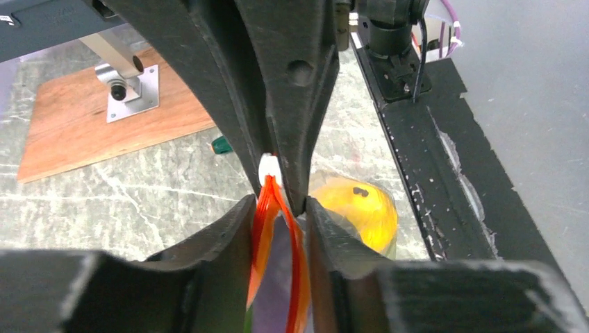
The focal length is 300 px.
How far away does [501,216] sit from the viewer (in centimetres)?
34.8

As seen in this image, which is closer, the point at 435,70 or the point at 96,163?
the point at 435,70

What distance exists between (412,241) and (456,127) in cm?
16.6

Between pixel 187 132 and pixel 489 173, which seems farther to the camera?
pixel 187 132

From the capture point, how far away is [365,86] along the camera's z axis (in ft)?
1.517

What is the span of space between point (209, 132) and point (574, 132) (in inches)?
19.67

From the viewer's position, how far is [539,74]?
408 millimetres

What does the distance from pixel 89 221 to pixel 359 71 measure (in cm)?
48.5

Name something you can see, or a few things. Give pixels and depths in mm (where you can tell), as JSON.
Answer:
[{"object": "wooden board", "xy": [104, 131], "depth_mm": 522}, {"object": "red-orange zipper strip", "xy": [262, 236], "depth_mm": 129}, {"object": "yellow fruit", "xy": [358, 211]}]

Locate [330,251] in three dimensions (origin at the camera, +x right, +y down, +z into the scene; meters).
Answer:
(0.010, 0.022, 0.081)

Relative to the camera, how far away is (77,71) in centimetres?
60.7

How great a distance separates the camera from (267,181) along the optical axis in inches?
4.98

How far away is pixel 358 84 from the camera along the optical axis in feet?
1.528

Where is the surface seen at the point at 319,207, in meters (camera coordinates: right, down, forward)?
(0.010, 0.016, 0.124)

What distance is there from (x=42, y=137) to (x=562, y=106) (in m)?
0.835

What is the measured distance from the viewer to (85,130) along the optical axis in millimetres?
533

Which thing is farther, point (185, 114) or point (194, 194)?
point (185, 114)

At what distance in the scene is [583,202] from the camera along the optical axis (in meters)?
0.337
